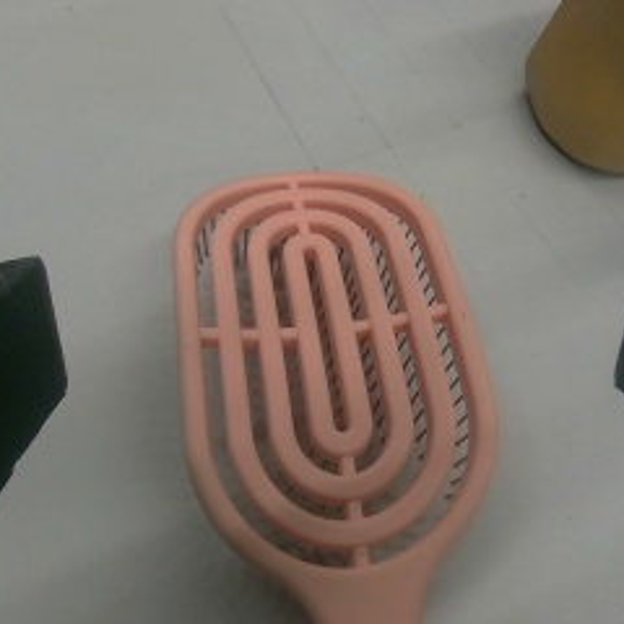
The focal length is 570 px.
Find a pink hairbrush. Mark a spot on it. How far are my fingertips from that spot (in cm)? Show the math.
Where the fingertips would meet: at (338, 288), depth ≈ 10.8 cm
Pink hairbrush: at (341, 406), depth ≈ 13.8 cm
Forward = object depth − fingertip depth = 13.8 − 10.8 = 3.0 cm
Right of the fingertips ≈ 0.2 cm
Down from the fingertips ≈ 2.8 cm
Distance = √(forward² + right² + down²) = √(3.0² + 0.2² + 2.8²) = 4.1 cm
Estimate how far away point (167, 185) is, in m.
0.205
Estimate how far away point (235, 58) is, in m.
0.239
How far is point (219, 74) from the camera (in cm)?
23.4
